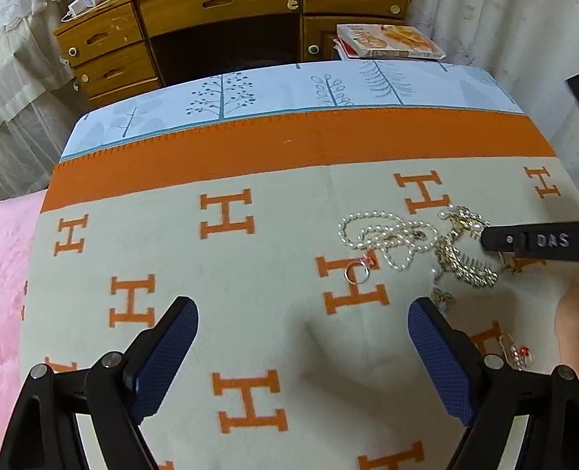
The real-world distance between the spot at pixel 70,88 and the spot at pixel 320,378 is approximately forty-eight inches.
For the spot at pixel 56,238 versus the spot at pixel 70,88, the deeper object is the spot at pixel 70,88.
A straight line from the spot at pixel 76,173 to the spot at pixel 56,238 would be three inches long.
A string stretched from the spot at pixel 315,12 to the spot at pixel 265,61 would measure ten inches.
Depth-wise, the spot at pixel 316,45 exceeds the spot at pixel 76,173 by twenty inches.
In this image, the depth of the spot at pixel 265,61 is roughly thirty-three inches.
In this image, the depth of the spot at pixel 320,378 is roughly seven inches.
